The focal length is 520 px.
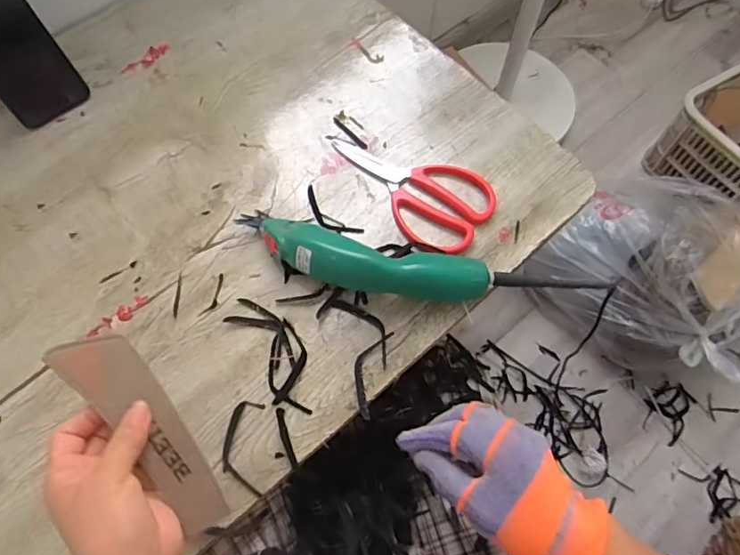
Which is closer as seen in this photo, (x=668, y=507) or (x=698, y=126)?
(x=668, y=507)

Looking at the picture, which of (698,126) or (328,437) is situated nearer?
(328,437)

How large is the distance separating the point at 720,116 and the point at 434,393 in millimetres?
951

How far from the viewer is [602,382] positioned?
102.0 cm

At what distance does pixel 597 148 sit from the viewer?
1240mm

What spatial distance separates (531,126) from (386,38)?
0.717 ft

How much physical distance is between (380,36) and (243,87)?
0.612 feet

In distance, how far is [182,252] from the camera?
529 mm

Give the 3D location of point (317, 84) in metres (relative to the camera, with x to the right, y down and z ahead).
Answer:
(-0.064, -0.234, 0.621)

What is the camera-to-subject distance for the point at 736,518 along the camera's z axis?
3.003 feet

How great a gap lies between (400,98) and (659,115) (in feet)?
3.124

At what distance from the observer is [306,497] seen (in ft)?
1.601

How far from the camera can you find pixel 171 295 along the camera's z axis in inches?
20.06

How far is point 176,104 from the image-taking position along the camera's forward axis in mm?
609

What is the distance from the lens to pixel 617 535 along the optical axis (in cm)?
36.6

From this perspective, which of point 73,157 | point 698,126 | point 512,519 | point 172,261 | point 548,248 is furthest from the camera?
point 698,126

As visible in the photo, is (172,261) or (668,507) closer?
(172,261)

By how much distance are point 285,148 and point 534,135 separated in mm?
280

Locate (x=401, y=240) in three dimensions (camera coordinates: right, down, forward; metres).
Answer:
(0.032, -0.039, 0.533)

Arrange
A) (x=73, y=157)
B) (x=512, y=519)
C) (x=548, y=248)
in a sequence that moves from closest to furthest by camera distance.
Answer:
(x=512, y=519) → (x=73, y=157) → (x=548, y=248)

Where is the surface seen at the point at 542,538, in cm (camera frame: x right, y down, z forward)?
(10.9, 16.5, 33.8)

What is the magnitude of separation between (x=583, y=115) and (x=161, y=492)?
50.98 inches

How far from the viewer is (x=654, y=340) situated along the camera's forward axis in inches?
35.05
